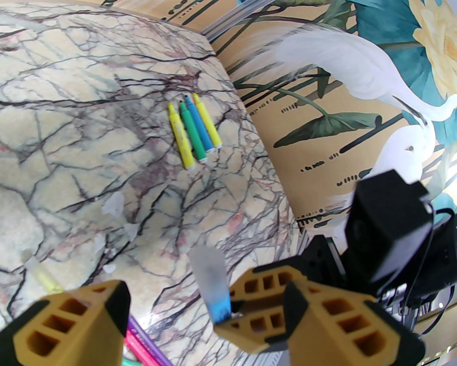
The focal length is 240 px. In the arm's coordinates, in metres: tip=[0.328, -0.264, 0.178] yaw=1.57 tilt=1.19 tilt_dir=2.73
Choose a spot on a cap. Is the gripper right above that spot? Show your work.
Cap: pixel (209, 272)
Where the gripper would land: (76, 285)
Error right in the image ≈ 0.007 m
Error up in the image ≈ 0.007 m
Image right, in the arm's axes = (cos(yaw), sin(yaw)) = (cos(1.57), sin(1.57)) = (0.001, 1.000)
Image up, in the arm's axes = (-sin(yaw), cos(yaw)) = (-1.000, 0.001)
Move = error right × image right + error up × image up = 0.007 × (0.001, 1.000) + 0.007 × (-1.000, 0.001) = (-0.007, 0.007) m
Target = tip + move = (0.328, -0.264) + (-0.007, 0.007) = (0.321, -0.257) m
Length of the move = √((-0.007)² + 0.007²) = 0.010 m
Lined up (within 0.02 m)? 0.010 < 0.02, so yes
